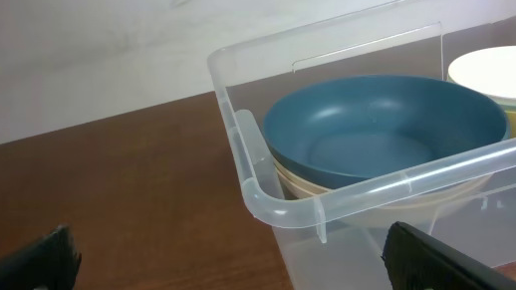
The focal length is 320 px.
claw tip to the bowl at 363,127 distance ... 12.3 in
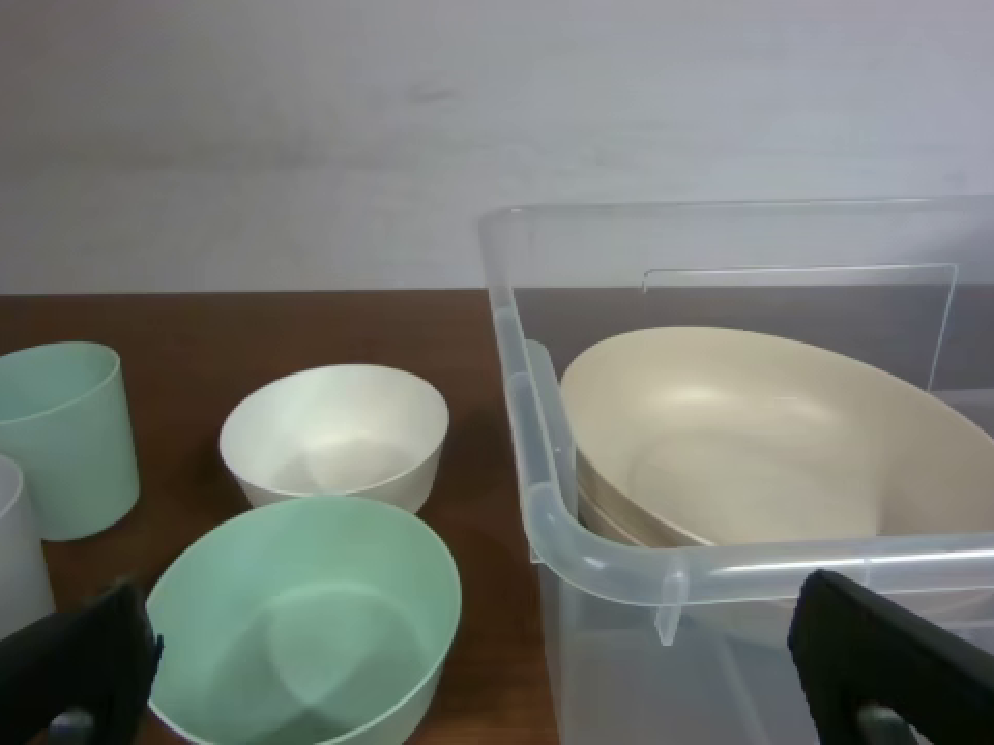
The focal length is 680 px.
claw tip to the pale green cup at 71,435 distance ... 11.4 in
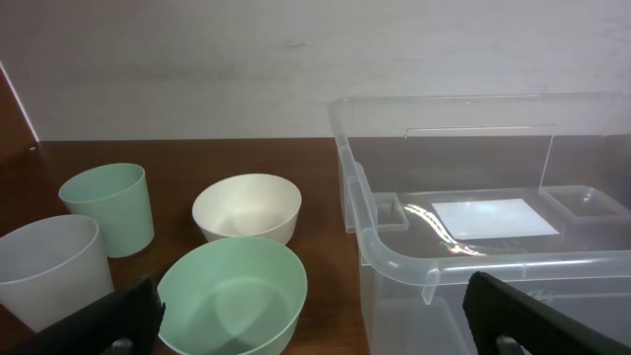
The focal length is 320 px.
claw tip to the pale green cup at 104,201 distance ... 11.3 in
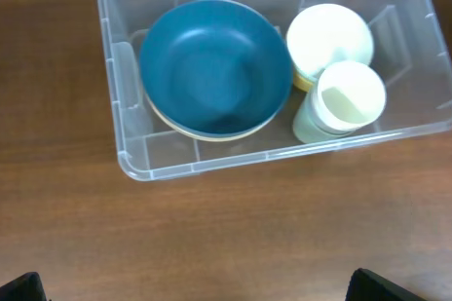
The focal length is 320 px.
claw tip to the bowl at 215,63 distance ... 16.7 in
